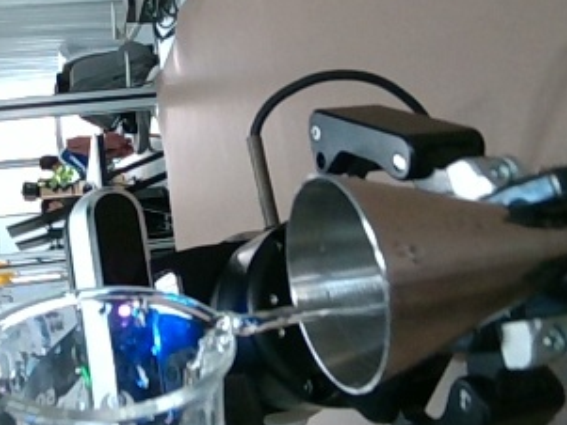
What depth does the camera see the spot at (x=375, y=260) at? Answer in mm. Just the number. 155
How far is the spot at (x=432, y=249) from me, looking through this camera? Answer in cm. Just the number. 14.8
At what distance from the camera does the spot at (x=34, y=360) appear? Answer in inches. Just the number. 6.0
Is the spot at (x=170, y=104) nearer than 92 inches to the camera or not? Yep.
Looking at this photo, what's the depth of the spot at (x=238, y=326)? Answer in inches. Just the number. 9.0
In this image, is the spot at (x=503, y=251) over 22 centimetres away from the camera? Nope.
